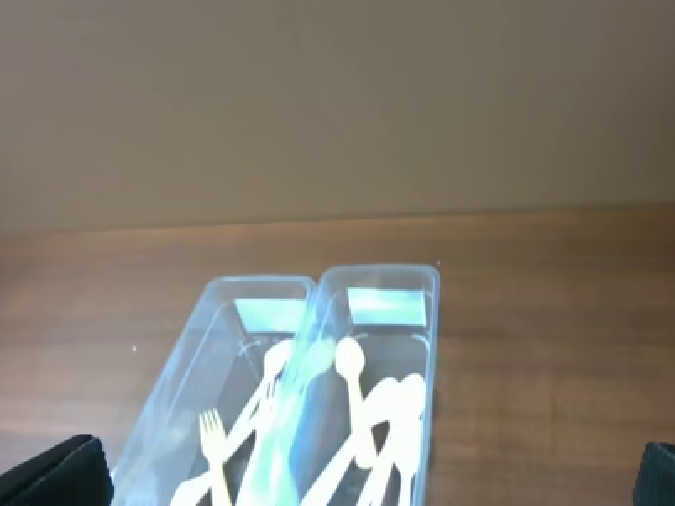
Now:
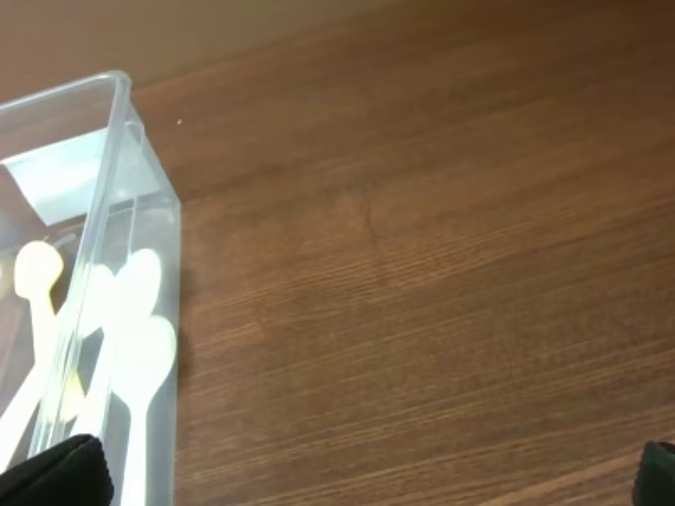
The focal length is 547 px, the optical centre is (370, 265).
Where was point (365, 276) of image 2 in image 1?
[544, 443]
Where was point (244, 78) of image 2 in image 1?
[488, 237]
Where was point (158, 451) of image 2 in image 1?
[414, 505]
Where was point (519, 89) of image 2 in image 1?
out of view
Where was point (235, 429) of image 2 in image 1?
out of view
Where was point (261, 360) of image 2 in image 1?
[474, 473]
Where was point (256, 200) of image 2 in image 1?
[484, 355]
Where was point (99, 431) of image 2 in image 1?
[387, 483]
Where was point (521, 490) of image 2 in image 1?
out of view
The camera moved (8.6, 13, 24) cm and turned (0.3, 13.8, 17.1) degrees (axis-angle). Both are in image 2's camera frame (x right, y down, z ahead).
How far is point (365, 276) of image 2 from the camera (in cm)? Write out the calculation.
Match in image 1: (544, 443)
Lens distortion: small
Without the rotation = (544, 443) rotated by (-0.3, -13.8, -17.1) degrees = (451, 399)
Parallax in y = 399 - 276 = 123 px
Pixels from centre = 399 - 265 = 134 px
Depth = (focal length * move down - pixels from centre * move ahead) / parallax = (547 * 13 - 134 * 24) / 123 = (7111 - 3216) / 123 = 3895 / 123 = 31.7 cm
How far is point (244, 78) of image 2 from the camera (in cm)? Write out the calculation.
Match in image 1: (488, 237)
Lens distortion: small
Without the rotation = (488, 237) rotated by (-0.3, -13.8, -17.1) degrees = (344, 227)
Parallax in y = 227 - 78 = 149 px
Pixels from centre = 227 - 265 = -38 px
Depth = (focal length * move down - pixels from centre * move ahead) / parallax = (547 * 13 - (-38) * 24) / 149 = (7111 - (-912)) / 149 = 8023 / 149 = 53.8 cm
